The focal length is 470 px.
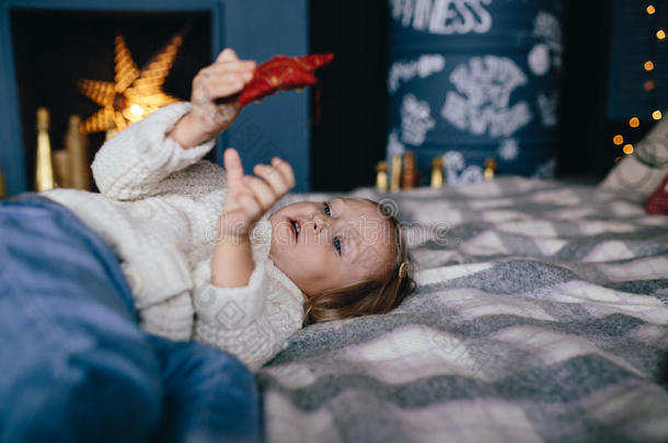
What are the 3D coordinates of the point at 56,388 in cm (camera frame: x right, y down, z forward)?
(-20, 12, 33)

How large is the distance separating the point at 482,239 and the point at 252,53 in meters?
1.13

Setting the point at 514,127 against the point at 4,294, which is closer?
the point at 4,294

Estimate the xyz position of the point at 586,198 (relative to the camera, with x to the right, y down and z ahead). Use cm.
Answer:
(75, -7, 139)

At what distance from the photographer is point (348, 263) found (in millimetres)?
771

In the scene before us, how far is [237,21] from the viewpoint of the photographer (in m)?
1.70

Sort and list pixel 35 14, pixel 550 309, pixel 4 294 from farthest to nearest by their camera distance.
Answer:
pixel 35 14 → pixel 550 309 → pixel 4 294

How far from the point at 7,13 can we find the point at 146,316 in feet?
5.34

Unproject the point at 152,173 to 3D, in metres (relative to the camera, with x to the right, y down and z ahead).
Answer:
(-0.25, -0.07, 0.64)

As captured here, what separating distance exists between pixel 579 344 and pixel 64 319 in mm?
520

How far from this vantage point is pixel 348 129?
2.42 metres

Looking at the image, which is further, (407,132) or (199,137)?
(407,132)

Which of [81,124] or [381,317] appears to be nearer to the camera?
[381,317]

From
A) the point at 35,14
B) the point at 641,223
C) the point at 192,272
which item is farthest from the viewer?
the point at 35,14

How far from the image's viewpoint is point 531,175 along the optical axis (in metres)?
1.92

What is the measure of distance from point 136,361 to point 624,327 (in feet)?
2.07

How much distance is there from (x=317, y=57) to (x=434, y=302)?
0.42 m

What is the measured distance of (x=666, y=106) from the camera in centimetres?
142

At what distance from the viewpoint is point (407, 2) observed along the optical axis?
184 centimetres

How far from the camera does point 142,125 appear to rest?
0.63 meters

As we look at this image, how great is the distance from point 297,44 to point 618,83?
1.38 metres

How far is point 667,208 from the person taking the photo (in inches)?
47.2

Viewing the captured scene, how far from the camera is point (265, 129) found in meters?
1.65
